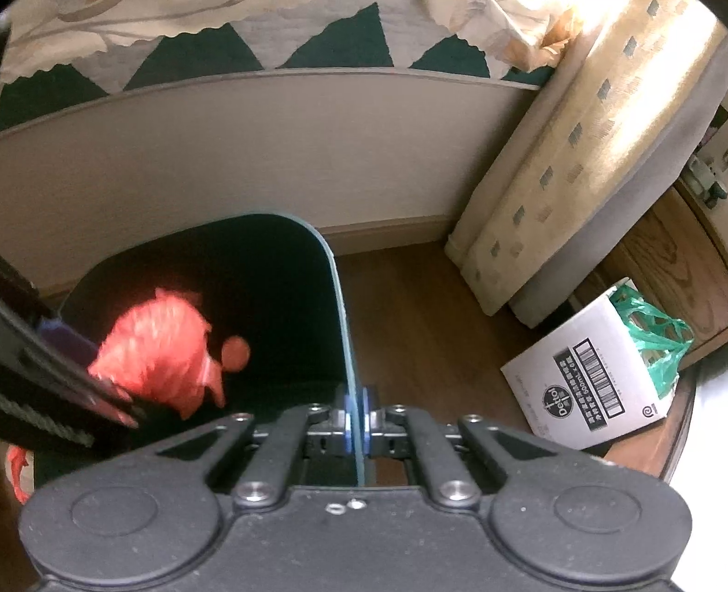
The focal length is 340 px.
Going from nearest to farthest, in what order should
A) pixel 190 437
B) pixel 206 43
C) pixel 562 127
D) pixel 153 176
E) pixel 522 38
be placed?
pixel 190 437 → pixel 206 43 → pixel 522 38 → pixel 153 176 → pixel 562 127

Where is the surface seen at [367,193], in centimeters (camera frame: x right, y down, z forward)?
(0.5, -15.8, 50.2)

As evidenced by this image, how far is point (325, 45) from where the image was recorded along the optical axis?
243mm

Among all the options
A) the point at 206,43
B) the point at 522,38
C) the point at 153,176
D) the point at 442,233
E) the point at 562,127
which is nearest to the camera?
the point at 206,43

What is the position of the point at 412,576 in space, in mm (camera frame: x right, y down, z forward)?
(7, 37, 33)

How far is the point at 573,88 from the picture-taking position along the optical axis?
329 mm

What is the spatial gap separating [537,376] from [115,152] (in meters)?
0.667

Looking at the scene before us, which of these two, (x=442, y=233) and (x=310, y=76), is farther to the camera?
(x=442, y=233)

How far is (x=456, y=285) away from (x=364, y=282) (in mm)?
195

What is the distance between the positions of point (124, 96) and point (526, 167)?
1.706 ft

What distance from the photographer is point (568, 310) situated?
0.585 m

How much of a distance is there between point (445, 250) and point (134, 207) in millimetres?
576

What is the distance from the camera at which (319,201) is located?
18.60 inches

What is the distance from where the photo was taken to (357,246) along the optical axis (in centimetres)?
60.4

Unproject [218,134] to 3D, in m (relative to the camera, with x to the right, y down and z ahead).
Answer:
(-0.153, -0.171, 0.302)

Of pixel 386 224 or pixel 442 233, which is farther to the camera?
pixel 442 233

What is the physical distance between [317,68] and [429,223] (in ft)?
1.369

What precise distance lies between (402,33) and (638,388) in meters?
0.528

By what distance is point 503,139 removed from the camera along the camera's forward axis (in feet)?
1.654

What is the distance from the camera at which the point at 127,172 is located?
279 millimetres

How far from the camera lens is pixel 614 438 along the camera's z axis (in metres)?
0.382

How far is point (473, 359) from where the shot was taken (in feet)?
1.883

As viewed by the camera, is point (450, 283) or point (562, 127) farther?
point (450, 283)
